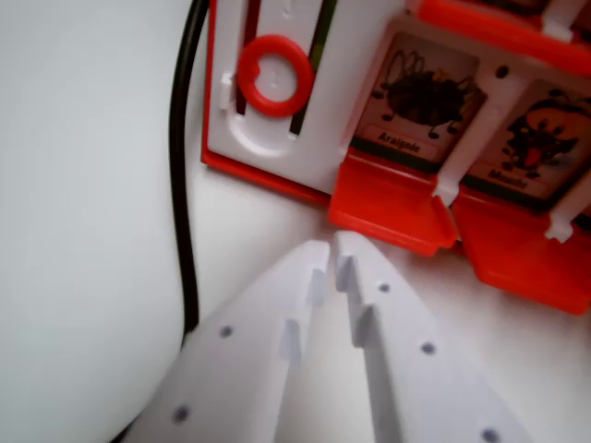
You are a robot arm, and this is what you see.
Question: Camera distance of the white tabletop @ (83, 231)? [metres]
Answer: 0.108 m

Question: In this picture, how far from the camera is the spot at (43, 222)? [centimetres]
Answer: 10.8 cm

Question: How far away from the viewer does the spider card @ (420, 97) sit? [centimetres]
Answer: 8.0 cm

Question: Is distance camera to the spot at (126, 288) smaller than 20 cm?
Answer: Yep

